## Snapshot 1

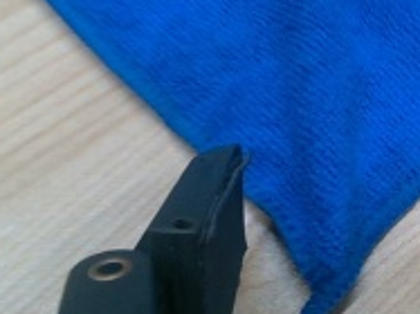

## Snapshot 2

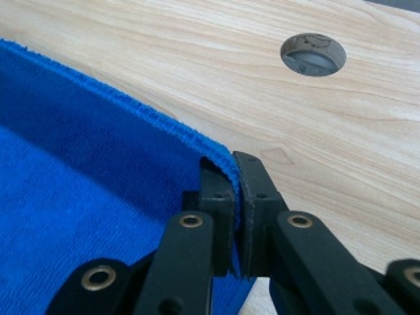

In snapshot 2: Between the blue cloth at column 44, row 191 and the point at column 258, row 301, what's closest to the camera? point at column 258, row 301
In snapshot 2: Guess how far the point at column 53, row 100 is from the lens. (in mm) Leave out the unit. 208
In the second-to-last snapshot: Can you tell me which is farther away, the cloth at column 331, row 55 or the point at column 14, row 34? point at column 14, row 34
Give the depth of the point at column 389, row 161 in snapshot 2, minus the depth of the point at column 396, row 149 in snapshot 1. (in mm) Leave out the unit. 51
